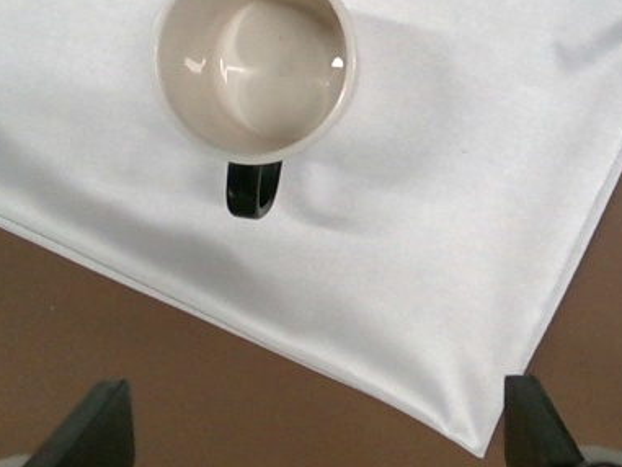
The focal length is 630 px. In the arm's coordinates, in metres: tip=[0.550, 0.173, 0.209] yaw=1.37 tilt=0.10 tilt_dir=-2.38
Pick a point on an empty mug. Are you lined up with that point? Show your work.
Empty mug: pixel (257, 57)
Going straight down, the gripper lands at: (367, 237)
Offset right in the picture ≈ -0.062 m
Offset up in the picture ≈ 0.105 m
Picture right, in the arm's axes = (cos(yaw), sin(yaw)) = (cos(1.37), sin(1.37)) = (0.199, 0.980)
Picture up, in the arm's axes = (-sin(yaw), cos(yaw)) = (-0.980, 0.199)
Move = offset right × picture right + offset up × picture up = -0.062 × (0.199, 0.980) + 0.105 × (-0.980, 0.199) = (-0.115, -0.040) m
New position = tip + move = (0.550, 0.173) + (-0.115, -0.040) = (0.435, 0.133) m
Distance to move = √((-0.115)² + (-0.040)²) = 0.122 m
Lined up (within 0.02 m)? 0.122 ≥ 0.02, so no
